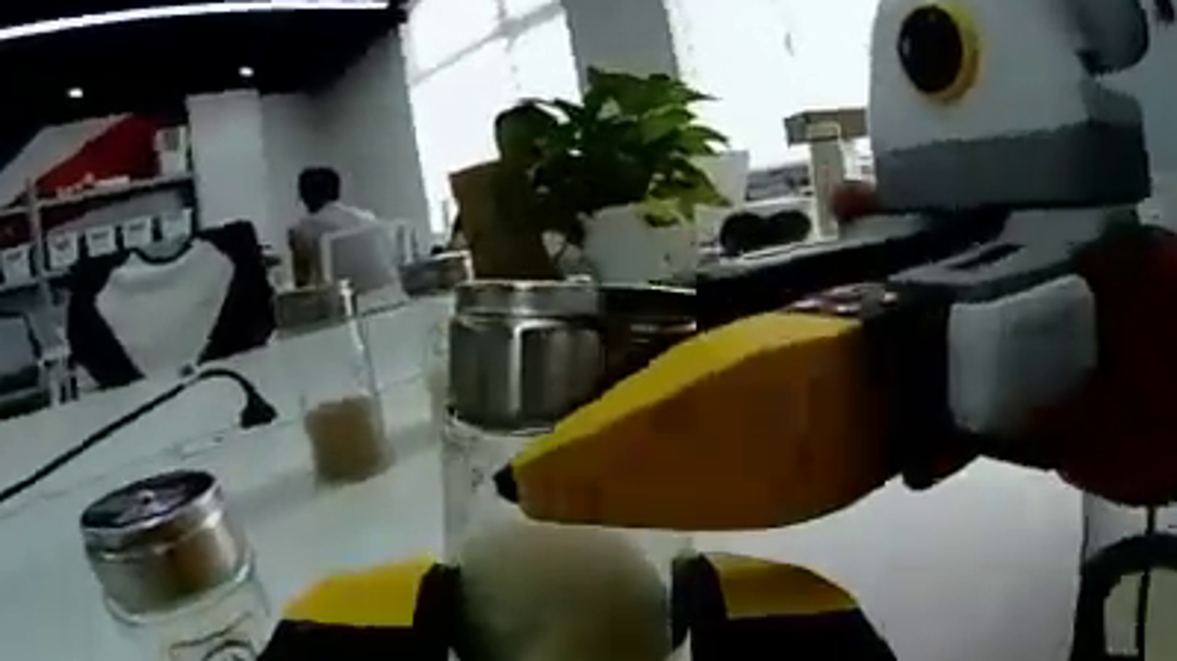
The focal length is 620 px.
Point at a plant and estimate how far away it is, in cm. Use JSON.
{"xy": [632, 149], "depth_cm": 95.1}
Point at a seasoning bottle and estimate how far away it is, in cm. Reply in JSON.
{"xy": [561, 641], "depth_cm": 8.8}
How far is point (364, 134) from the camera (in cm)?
479.1
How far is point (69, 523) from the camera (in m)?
0.302
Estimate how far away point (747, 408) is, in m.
0.071
